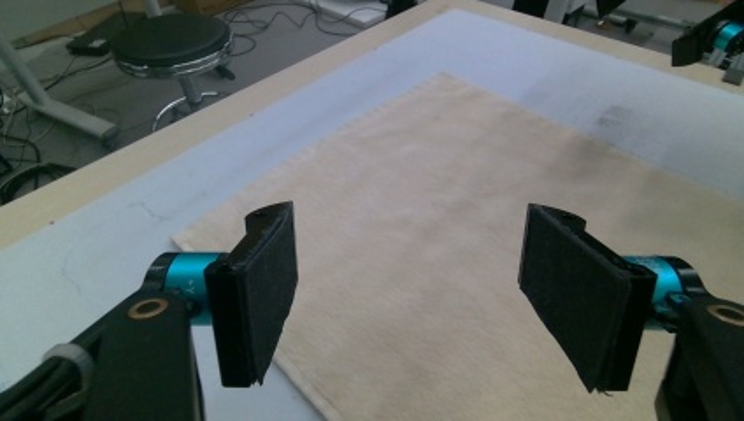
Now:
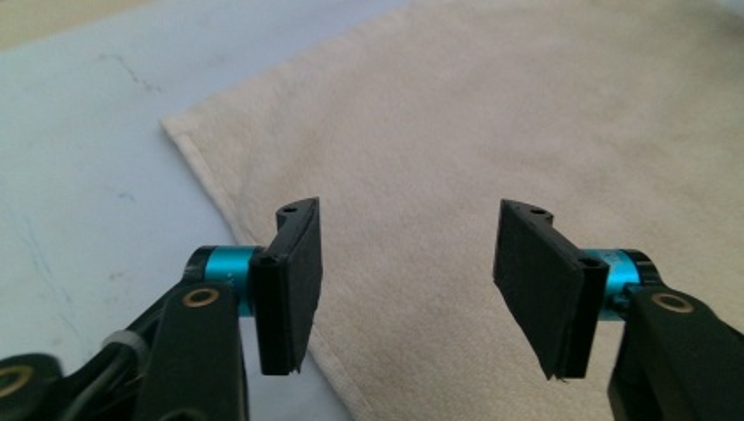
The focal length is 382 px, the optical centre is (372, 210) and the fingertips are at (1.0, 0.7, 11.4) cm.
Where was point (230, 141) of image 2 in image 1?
[213, 242]
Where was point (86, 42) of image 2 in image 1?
[121, 198]
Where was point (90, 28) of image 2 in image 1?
[122, 188]
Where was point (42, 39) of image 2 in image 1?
[94, 200]
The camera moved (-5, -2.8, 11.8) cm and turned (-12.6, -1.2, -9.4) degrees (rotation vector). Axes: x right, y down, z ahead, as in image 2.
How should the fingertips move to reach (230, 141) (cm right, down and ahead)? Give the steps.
Match in image 1: (213, 242)
Lens distortion: small
With the camera's turn undone = (213, 242) rotated by (12.6, 1.2, 9.4) degrees = (224, 132)
Disparity in y = 132 - 141 = -9 px, too small to triangulate
Depth by eye ~ 17.6 cm
Right of the camera = (x - centre x) * depth / focal length = (230 - 372) * 17.6 / 382 = -6.5 cm
Down from the camera = (y - centre y) * depth / focal length = (141 - 210) * 17.6 / 382 = -3.2 cm
Offset = (right, down, depth) - fingertips = (-6.5, -3.2, 17.6) - (1.0, 0.7, 11.4) = (-7.5, -3.9, 6.2) cm
Between the fingers? no
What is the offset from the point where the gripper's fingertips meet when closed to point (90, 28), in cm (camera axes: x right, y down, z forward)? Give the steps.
Match in image 1: (122, 188)
Lens distortion: small
With the camera's turn undone = (122, 188) rotated by (12.6, 1.2, 9.4) degrees = (135, 60)
Disparity in x = 135 - 90 = 45 px
Pixels from centre = 135 - 372 = -237 px
Depth = (focal length * move right - pixels from centre * move ahead) / disparity = (382 * (-5) - (-237) * 11.8) / 45 = (-1910 - (-2796.6)) / 45 = 886.6 / 45 = 19.7 cm
Right of the camera ~ -14.7 cm
Down from the camera ~ -9.5 cm
Offset = (right, down, depth) - fingertips = (-14.7, -9.5, 19.7) - (1.0, 0.7, 11.4) = (-15.7, -10.2, 8.3) cm
Between the fingers? no
